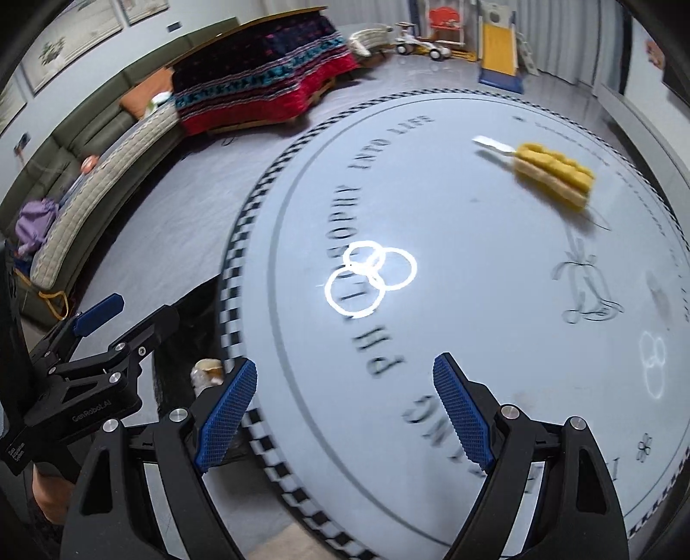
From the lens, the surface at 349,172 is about 0.301 m away.
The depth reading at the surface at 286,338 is 0.214 m.
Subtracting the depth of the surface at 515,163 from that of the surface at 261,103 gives 0.844 m.
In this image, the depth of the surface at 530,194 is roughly 0.244 m.
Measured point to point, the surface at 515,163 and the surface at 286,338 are 0.320 m apart.
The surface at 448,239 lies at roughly 0.233 m from the camera.
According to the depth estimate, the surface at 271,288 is 0.239 m from the camera.
